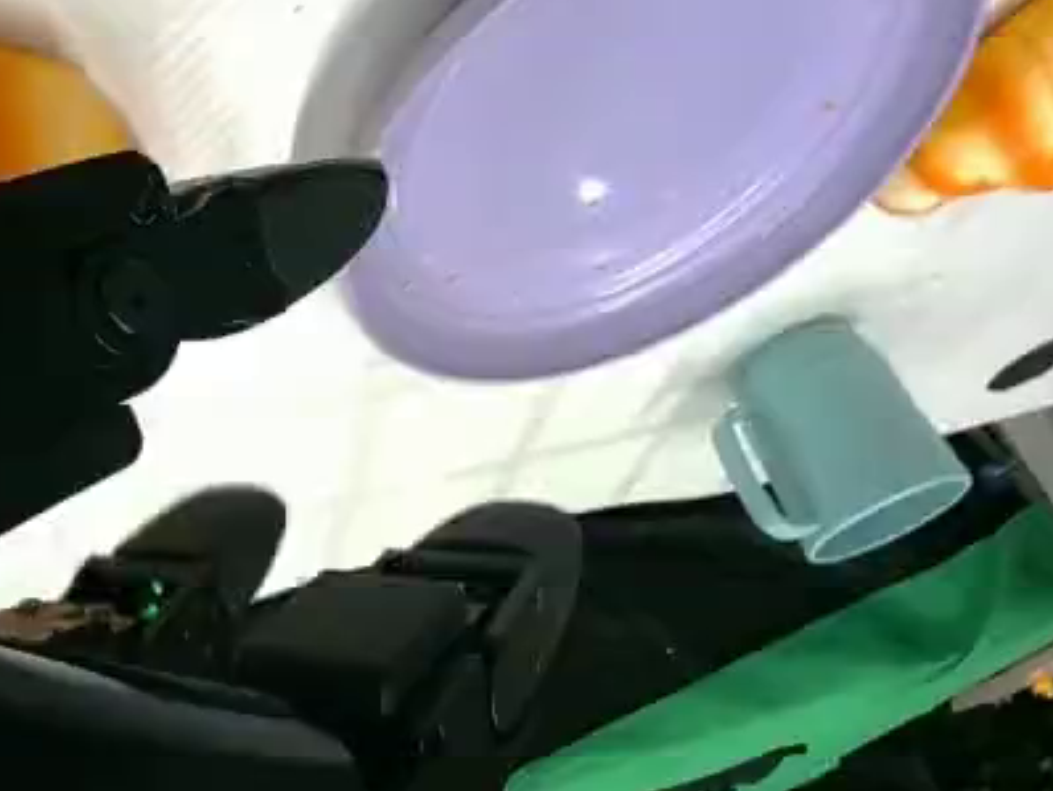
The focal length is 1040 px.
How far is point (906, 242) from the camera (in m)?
0.442
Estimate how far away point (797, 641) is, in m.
0.980
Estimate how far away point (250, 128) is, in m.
0.267
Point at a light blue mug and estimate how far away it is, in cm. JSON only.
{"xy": [824, 421], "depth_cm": 45.4}
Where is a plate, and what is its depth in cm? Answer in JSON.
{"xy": [689, 80], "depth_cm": 30.7}
